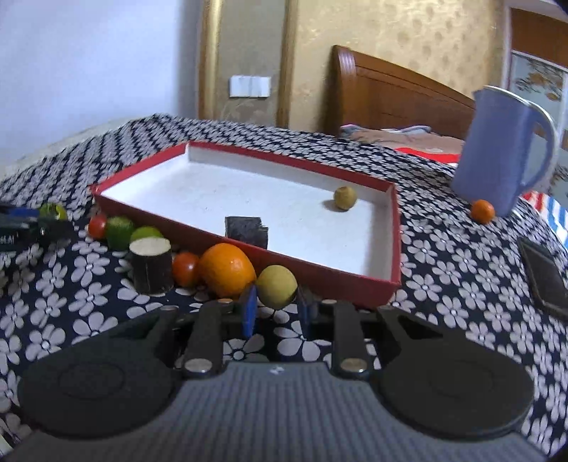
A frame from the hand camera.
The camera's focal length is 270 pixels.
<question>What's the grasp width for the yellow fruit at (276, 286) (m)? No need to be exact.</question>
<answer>That'd be about 0.02 m.</answer>
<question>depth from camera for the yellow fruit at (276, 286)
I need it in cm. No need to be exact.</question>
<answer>It's about 14 cm away.</answer>
